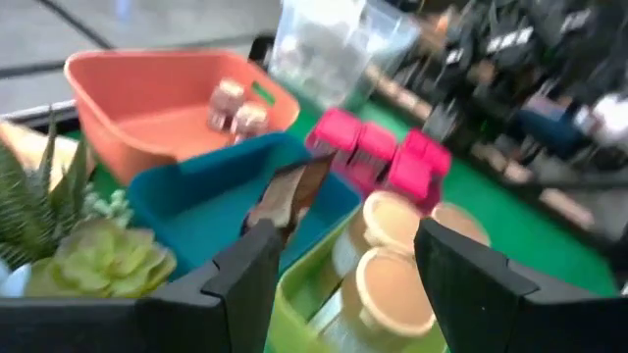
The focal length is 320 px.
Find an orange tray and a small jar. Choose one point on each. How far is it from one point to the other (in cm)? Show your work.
Orange tray: pixel (142, 89), depth ≈ 37.5 cm
Small jar: pixel (228, 96), depth ≈ 40.4 cm
Gap across the image ≈ 9.4 cm
Depth gap = 40.4 - 37.5 = 2.9 cm
Total distance = √(gap across the image² + depth gap²) = √(9.4² + 2.9²) = 9.8 cm
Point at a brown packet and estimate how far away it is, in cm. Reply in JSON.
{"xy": [288, 196], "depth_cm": 25.4}
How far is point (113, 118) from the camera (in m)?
0.357
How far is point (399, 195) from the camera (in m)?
0.360
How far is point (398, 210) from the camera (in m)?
0.278
